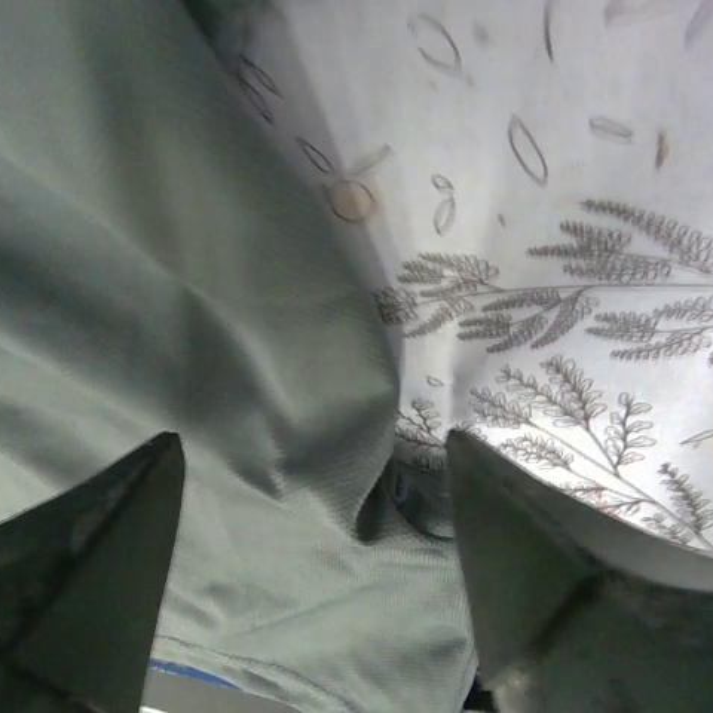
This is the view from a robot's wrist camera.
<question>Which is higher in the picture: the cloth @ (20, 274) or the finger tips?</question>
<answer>The cloth @ (20, 274).</answer>
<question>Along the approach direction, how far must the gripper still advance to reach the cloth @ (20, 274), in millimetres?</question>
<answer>36 millimeters.</answer>
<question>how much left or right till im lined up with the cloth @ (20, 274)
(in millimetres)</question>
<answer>Left: 72 millimeters.</answer>
